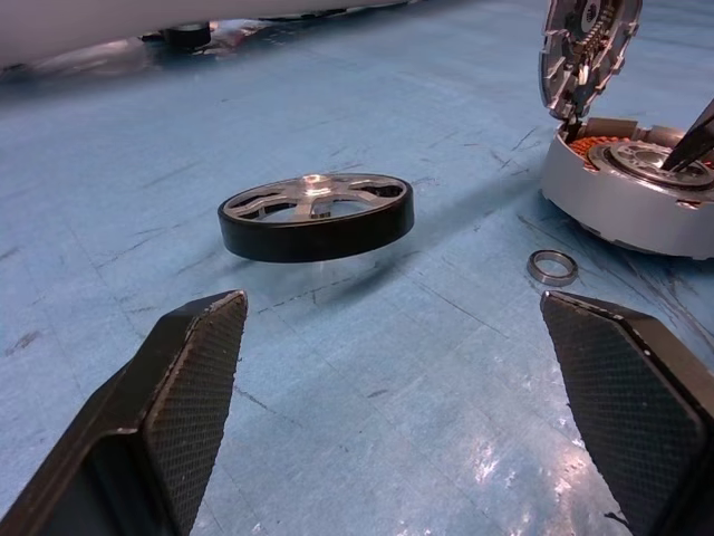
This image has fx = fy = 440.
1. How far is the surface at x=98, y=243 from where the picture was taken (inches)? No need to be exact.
9 inches
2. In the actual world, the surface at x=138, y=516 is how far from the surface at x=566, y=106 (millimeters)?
223 millimeters
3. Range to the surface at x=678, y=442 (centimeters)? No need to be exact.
6 centimeters
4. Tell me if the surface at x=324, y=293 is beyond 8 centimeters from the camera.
Yes
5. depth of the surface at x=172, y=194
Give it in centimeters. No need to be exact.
25 centimeters
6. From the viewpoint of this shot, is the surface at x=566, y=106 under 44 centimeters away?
Yes
